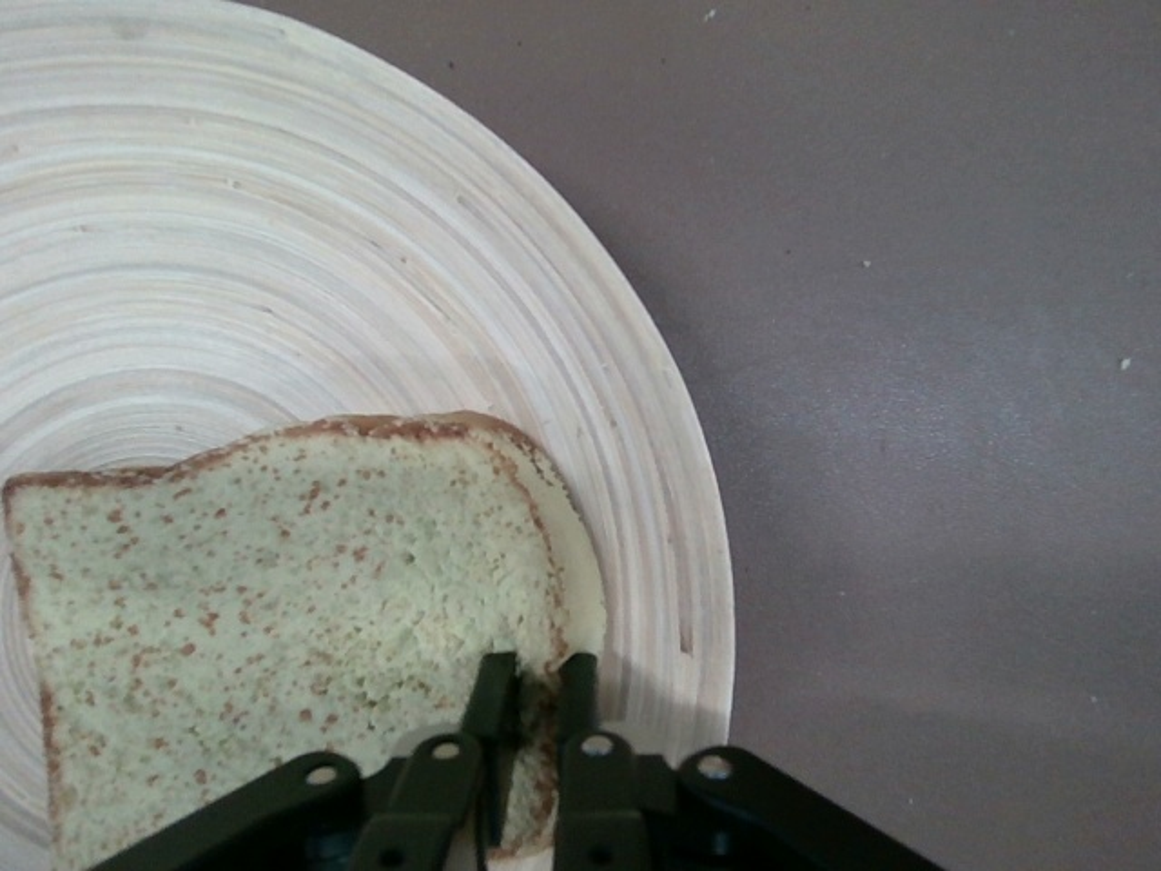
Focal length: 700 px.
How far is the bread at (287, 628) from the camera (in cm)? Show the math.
True span ≈ 13.4 cm
Endpoints: (40, 674), (595, 571)
Span in pixels = √((595 − 40)² + (674 − 571)²) = 564 px
Depth = focal length × true span ÷ span in pixels = 700 × 13.4 ÷ 564 = 16.6 cm
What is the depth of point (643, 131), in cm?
18.6
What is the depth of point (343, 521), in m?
0.161
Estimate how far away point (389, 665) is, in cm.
16.0
